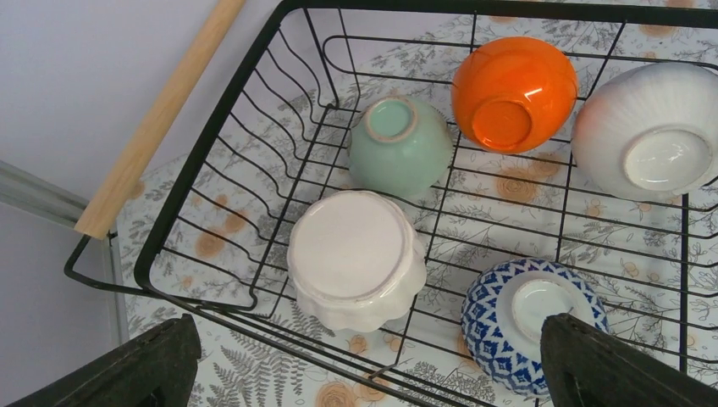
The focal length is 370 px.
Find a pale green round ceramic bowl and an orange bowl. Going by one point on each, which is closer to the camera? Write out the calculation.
Pale green round ceramic bowl: pixel (400, 147), depth ≈ 35.9 cm
Orange bowl: pixel (515, 89), depth ≈ 32.0 cm
Comparison: 32.0 < 35.9
Answer: orange bowl
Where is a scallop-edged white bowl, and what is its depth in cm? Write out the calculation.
Position in the image: (355, 254)
Opposite edges: (338, 192), (374, 329)
Span in the image = √((374 - 338)² + (329 - 192)²) = 142 px
Actual span ≈ 13.3 cm
Depth = focal length · actual span / span in the image = 370 · 13.3 / 142 = 34.7 cm
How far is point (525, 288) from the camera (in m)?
0.28
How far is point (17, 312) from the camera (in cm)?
36.7
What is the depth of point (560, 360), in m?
0.09
